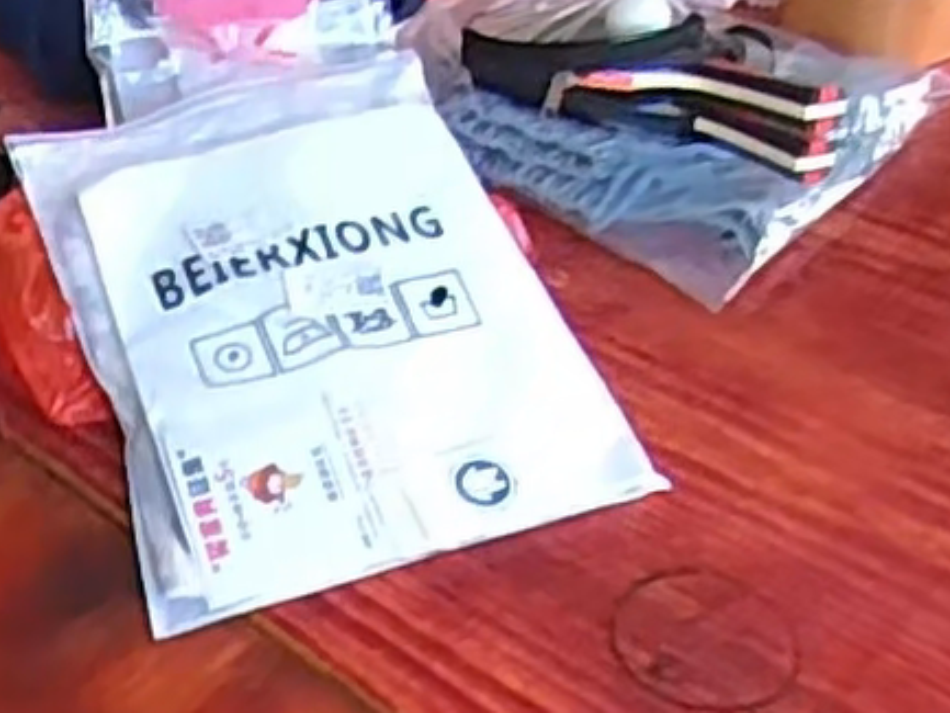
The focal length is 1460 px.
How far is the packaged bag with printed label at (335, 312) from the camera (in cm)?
69.9
